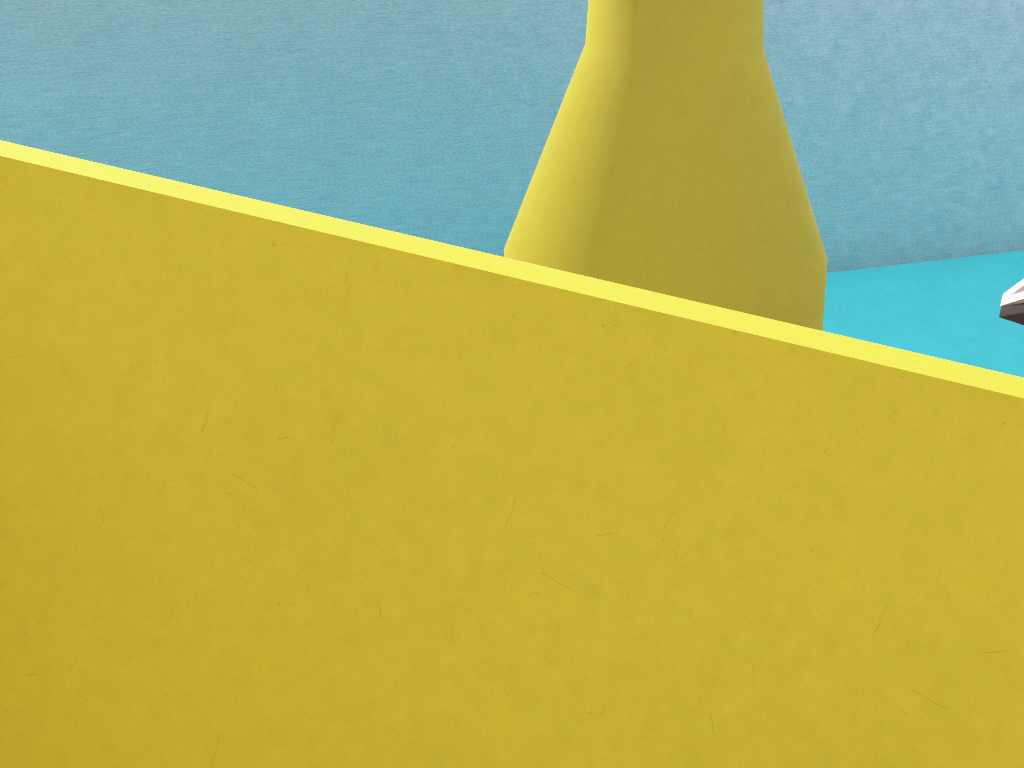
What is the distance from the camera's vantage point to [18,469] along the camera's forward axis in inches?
15.64

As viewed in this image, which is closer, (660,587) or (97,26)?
(660,587)

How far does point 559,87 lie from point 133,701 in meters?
2.466

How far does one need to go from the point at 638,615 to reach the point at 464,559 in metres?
0.030

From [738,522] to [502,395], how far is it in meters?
0.039

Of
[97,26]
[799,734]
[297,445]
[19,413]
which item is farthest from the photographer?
[97,26]

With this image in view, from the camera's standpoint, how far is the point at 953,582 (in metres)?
0.297

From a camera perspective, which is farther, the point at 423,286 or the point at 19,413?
the point at 19,413

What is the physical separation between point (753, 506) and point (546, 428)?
0.109ft

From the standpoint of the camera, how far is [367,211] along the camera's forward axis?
2783 mm

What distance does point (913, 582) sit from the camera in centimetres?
30.0

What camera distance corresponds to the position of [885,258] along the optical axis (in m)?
3.085

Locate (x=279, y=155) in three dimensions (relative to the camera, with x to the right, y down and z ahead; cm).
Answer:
(-26.4, -26.0, 271.9)

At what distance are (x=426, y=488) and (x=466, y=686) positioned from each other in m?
0.030

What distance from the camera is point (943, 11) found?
2996 mm

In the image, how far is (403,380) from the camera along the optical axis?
1.120 feet

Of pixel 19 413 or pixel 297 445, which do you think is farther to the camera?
pixel 19 413

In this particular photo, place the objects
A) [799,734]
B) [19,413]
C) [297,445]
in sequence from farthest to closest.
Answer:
[19,413], [297,445], [799,734]

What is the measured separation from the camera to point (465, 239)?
2844 millimetres

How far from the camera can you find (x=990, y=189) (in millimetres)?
3113

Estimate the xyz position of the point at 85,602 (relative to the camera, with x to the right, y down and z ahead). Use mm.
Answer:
(-71, 36, 397)

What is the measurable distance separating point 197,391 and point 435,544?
0.048 meters

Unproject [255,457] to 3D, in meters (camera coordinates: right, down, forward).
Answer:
(-0.039, 0.011, 0.363)
